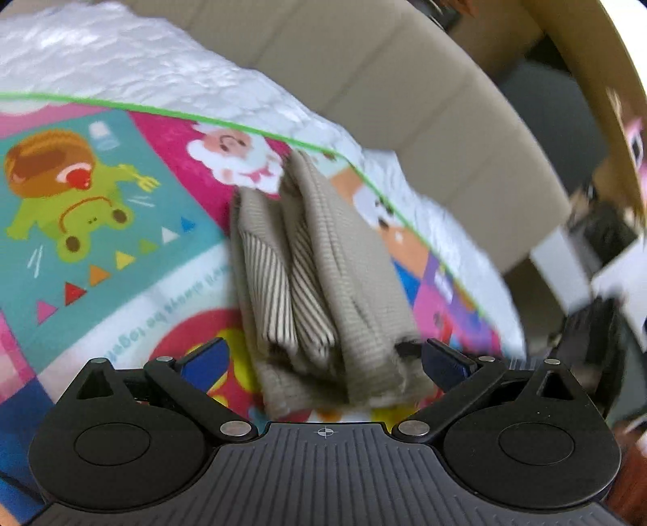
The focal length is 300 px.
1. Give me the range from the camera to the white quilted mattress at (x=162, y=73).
319 mm
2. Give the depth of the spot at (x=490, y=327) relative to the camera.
493 mm
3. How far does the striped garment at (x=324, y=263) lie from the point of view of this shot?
178 mm
